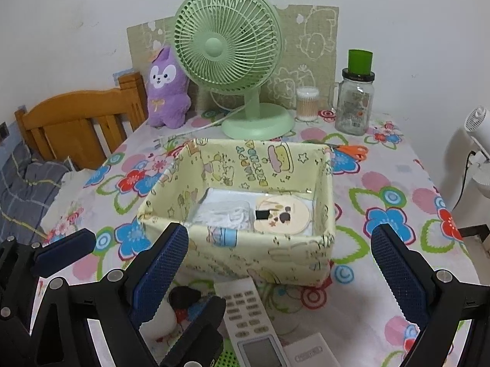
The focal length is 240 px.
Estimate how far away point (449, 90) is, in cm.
57.9
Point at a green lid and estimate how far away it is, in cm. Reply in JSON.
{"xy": [359, 62], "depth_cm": 43.8}
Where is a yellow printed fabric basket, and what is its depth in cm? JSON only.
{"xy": [242, 254], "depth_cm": 21.3}
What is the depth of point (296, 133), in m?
0.54
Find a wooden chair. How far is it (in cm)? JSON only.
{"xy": [77, 124], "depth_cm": 67.4}
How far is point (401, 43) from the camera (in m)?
0.52
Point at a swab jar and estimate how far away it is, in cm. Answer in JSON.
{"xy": [307, 104], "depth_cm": 56.1}
